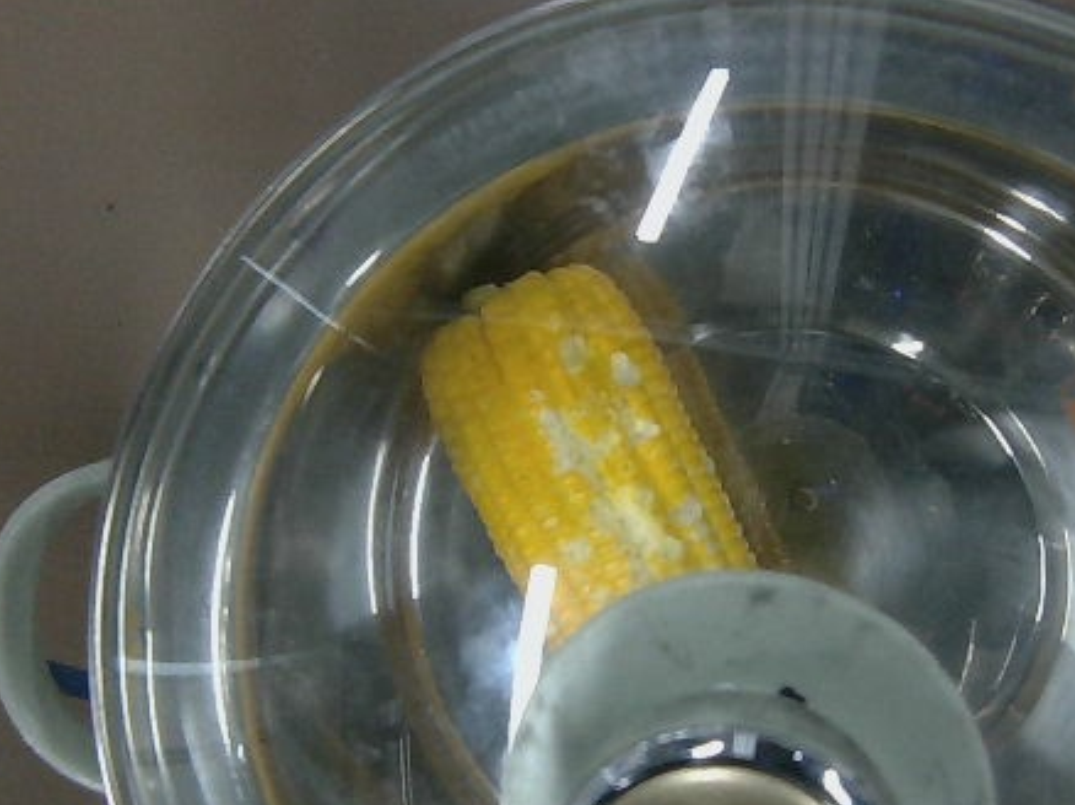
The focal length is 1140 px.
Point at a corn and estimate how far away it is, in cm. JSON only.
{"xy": [573, 440], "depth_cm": 23.3}
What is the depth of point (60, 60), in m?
0.333
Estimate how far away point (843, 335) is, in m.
0.274
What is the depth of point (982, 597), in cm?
28.4
